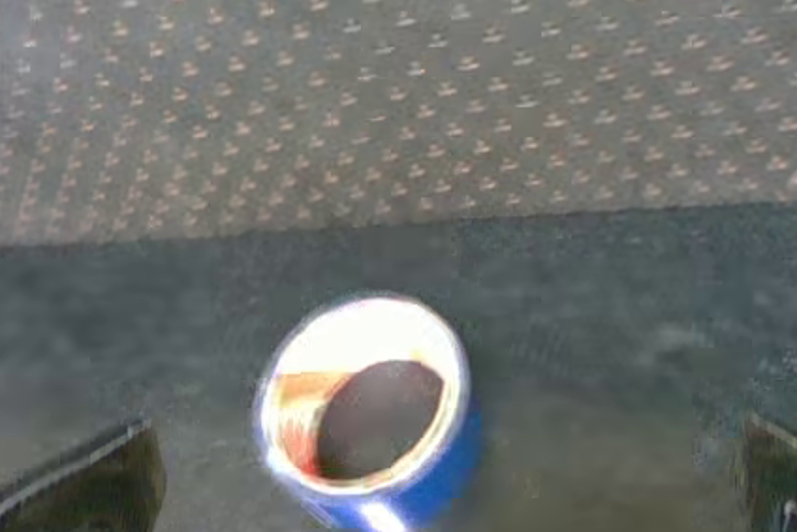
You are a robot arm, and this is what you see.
The blue tape roll @ (369, 329) sits 29.3cm from the camera.
From the image, the width of the blue tape roll @ (369, 329) is estimated at 9.9cm.
